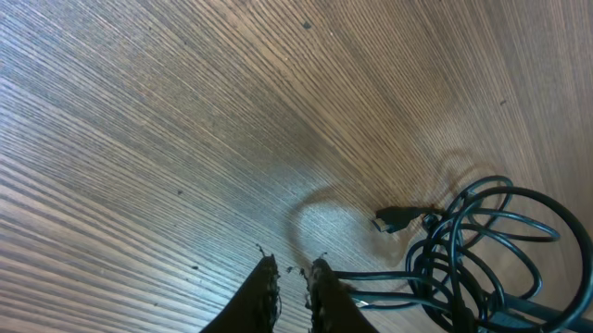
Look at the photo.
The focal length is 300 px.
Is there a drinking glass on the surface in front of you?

No, there is no drinking glass on the surface.

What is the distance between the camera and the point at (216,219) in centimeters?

~21.0 cm.

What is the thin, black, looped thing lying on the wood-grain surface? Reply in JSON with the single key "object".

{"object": "cable"}

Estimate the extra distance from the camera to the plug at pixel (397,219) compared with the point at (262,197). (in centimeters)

~6.6 cm.

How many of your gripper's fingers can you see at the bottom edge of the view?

You can see two gripper fingers at the bottom edge.

